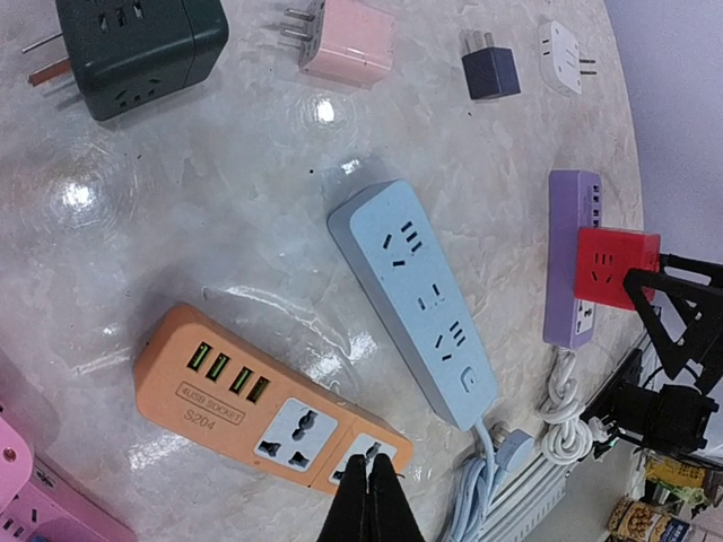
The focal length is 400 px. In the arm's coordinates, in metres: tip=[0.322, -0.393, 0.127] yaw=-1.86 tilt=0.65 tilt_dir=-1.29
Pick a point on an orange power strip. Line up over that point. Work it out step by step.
Orange power strip: at (207, 384)
Where the gripper would land: (259, 369)
Error right in the image ≈ -0.024 m
Error up in the image ≈ -0.003 m
Image right, in the arm's axes = (cos(yaw), sin(yaw)) = (cos(-1.86), sin(-1.86)) = (-0.285, -0.958)
Image up, in the arm's axes = (-sin(yaw), cos(yaw)) = (0.958, -0.285)
Move = error right · image right + error up · image up = -0.024 · (-0.285, -0.958) + (-0.003) · (0.958, -0.285) = (0.004, 0.024) m
New position = tip + move = (0.322, -0.393) + (0.004, 0.024) = (0.326, -0.369) m
Distance to move = √(0.004² + 0.024²) = 0.024 m
Lined up before the move (within 0.02 m)? 0.024 ≥ 0.02, so no
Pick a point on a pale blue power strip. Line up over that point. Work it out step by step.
Pale blue power strip: at (382, 232)
Where the gripper would land: (259, 369)
Error right in the image ≈ 0.068 m
Error up in the image ≈ 0.057 m
Image right, in the arm's axes = (cos(yaw), sin(yaw)) = (cos(-1.86), sin(-1.86)) = (-0.285, -0.958)
Image up, in the arm's axes = (-sin(yaw), cos(yaw)) = (0.958, -0.285)
Move = error right · image right + error up · image up = 0.068 · (-0.285, -0.958) + 0.057 · (0.958, -0.285) = (0.035, -0.081) m
New position = tip + move = (0.322, -0.393) + (0.035, -0.081) = (0.357, -0.474) m
Distance to move = √(0.035² + (-0.081)²) = 0.088 m
Lined up before the move (within 0.02 m)? 0.088 ≥ 0.02, so no
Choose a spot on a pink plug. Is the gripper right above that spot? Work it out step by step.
Pink plug: at (345, 34)
Where the gripper would land: (259, 369)
Error right in the image ≈ 0.047 m
Error up in the image ≈ 0.156 m
Image right, in the arm's axes = (cos(yaw), sin(yaw)) = (cos(-1.86), sin(-1.86)) = (-0.285, -0.958)
Image up, in the arm's axes = (-sin(yaw), cos(yaw)) = (0.958, -0.285)
Move = error right · image right + error up · image up = 0.047 · (-0.285, -0.958) + 0.156 · (0.958, -0.285) = (0.136, -0.089) m
New position = tip + move = (0.322, -0.393) + (0.136, -0.089) = (0.458, -0.482) m
Distance to move = √(0.136² + (-0.089)²) = 0.163 m
Lined up (within 0.02 m)? 0.163 ≥ 0.02, so no
